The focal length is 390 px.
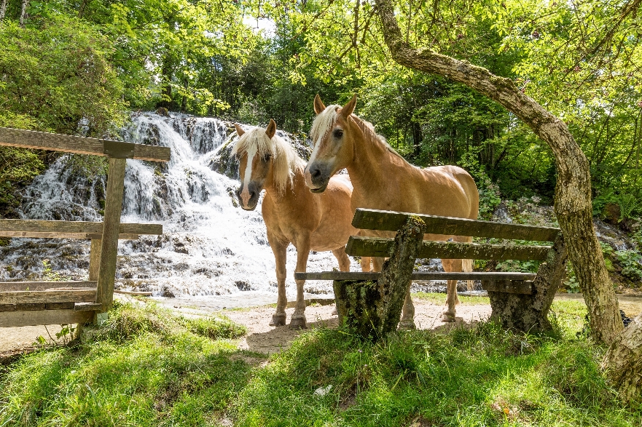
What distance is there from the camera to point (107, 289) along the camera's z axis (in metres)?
3.99

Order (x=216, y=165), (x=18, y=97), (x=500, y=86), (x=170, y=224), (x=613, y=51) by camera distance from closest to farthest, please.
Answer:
(x=500, y=86), (x=613, y=51), (x=18, y=97), (x=170, y=224), (x=216, y=165)

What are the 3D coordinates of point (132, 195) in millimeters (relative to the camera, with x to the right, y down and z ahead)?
(-5978, -582, 12473)

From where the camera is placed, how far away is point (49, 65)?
8461 millimetres

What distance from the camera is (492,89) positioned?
351cm

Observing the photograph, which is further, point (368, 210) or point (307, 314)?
point (307, 314)

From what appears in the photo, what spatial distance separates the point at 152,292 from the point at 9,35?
6.36 m

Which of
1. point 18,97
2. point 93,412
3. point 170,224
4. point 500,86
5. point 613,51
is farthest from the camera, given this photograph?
point 170,224

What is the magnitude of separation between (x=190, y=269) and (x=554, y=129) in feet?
28.5

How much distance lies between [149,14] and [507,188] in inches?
644

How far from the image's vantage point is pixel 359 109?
19870mm

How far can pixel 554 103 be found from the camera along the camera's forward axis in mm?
5506

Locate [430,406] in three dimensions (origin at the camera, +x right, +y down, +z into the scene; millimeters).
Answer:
(661, 1170, 2383)

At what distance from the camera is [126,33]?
12.0 metres

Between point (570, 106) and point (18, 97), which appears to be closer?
point (570, 106)

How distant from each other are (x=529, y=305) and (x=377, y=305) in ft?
5.70

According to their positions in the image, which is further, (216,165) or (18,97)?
(216,165)

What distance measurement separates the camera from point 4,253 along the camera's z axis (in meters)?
9.85

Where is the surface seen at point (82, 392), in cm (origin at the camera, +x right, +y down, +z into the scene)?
(-172, 130, 288)

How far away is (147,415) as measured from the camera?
104 inches

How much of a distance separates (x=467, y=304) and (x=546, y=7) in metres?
5.26

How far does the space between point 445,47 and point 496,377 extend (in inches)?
286

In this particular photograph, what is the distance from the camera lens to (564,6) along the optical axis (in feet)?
18.4
